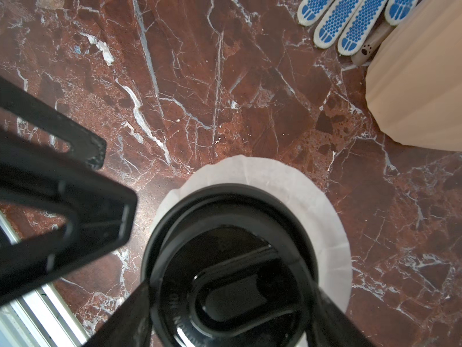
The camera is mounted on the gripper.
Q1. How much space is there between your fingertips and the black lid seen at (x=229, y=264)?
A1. About 1.8 centimeters

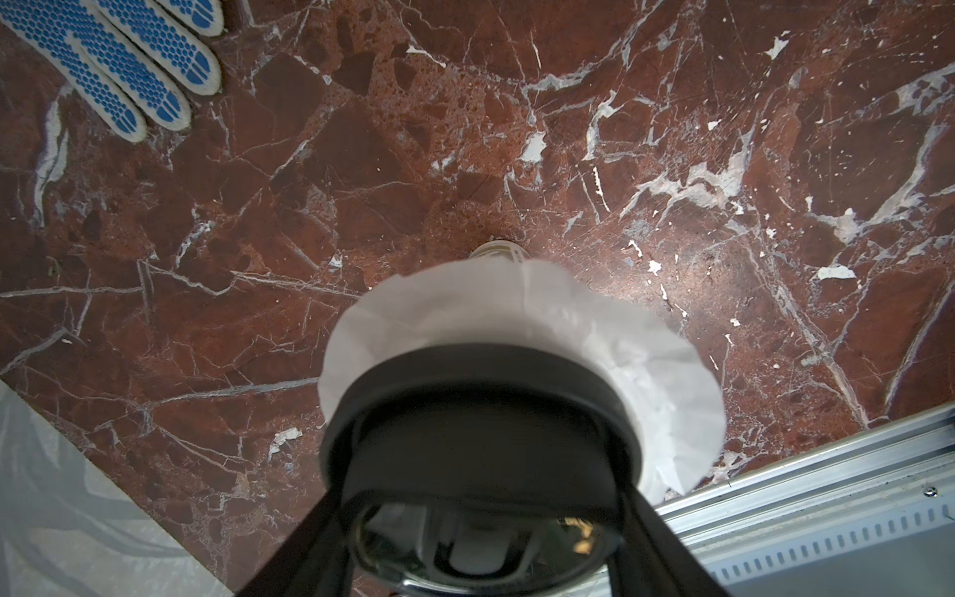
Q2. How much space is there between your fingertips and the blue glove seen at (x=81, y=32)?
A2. About 36.4 centimeters

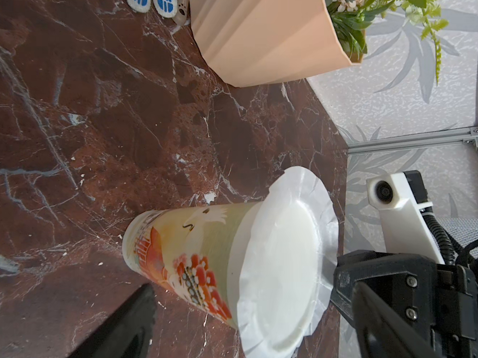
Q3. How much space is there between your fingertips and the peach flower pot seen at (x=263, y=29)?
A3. About 24.3 centimeters

